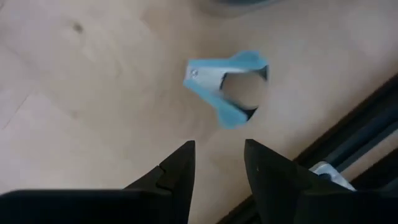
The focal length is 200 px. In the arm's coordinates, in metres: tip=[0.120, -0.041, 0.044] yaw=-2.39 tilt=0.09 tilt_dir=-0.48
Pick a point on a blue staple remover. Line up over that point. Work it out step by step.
Blue staple remover: pixel (210, 75)
Going straight down, the gripper lands at: (215, 118)
Gap right in the image ≈ -0.005 m
Gap up in the image ≈ 0.035 m
Image right, in the arm's axes = (cos(yaw), sin(yaw)) = (cos(-2.39), sin(-2.39)) = (-0.731, -0.683)
Image up, in the arm's axes = (-sin(yaw), cos(yaw)) = (0.683, -0.731)
Move = gap right * image right + gap up * image up = -0.005 * (-0.731, -0.683) + 0.035 * (0.683, -0.731) = (0.028, -0.022) m
Goal = tip + move = (0.120, -0.041) + (0.028, -0.022) = (0.148, -0.063) m
Length of the move = sqrt(0.028^2 + (-0.022)^2) = 0.036 m
Already lined up (within 0.02 m)? 0.036 >= 0.02, so no
